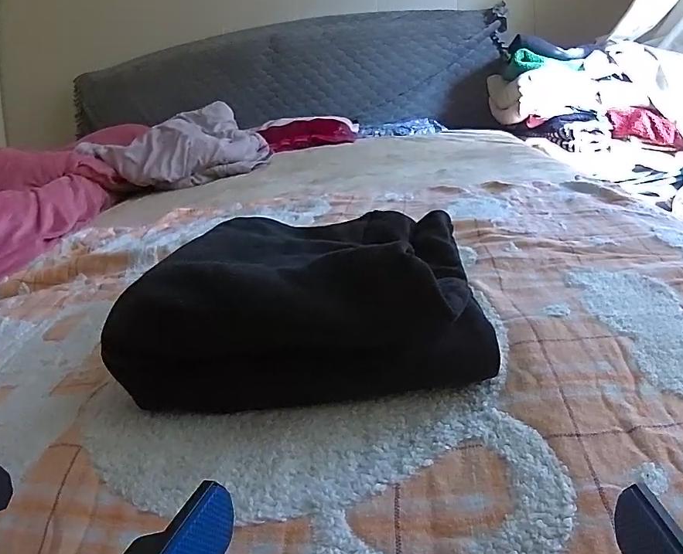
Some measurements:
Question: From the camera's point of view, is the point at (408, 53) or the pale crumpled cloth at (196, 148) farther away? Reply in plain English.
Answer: It's the point at (408, 53).

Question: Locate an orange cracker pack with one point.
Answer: I'd need a view that shows the orange cracker pack, and this one doesn't.

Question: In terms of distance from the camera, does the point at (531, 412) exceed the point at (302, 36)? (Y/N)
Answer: N

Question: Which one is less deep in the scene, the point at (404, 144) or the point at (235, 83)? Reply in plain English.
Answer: The point at (404, 144), by the look of it.

